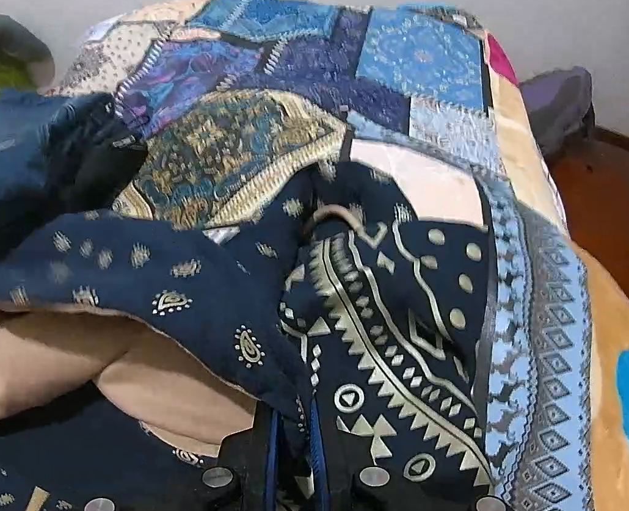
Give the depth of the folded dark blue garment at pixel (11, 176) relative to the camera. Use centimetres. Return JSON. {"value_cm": 23.3}
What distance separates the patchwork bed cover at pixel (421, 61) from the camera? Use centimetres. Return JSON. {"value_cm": 50.9}
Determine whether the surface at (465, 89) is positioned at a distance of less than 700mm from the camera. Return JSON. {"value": true}
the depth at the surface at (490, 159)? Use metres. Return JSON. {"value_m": 0.407}
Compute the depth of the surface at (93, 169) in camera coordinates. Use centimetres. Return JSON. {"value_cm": 29.7}
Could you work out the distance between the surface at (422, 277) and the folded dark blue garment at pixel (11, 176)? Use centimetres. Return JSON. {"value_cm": 31.3}
